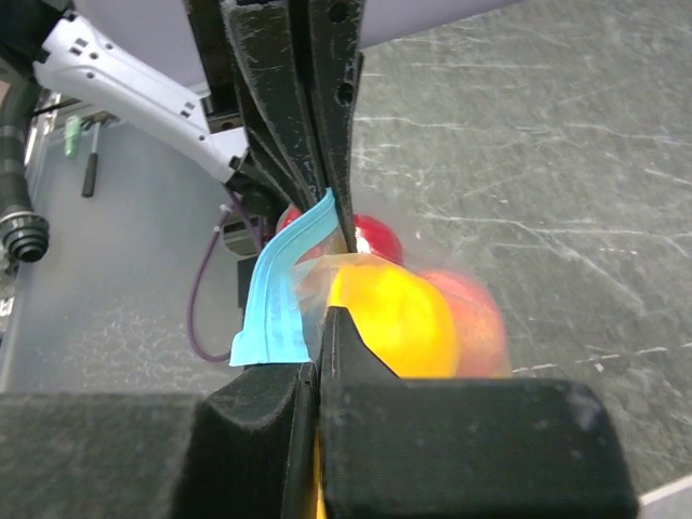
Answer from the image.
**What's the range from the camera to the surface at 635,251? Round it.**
approx. 19 inches

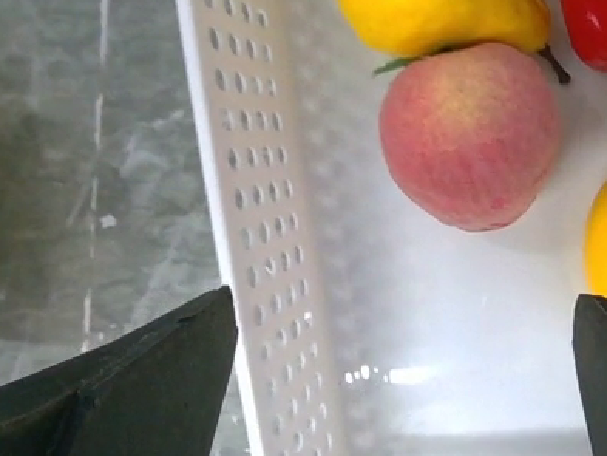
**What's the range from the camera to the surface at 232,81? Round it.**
approx. 10 inches

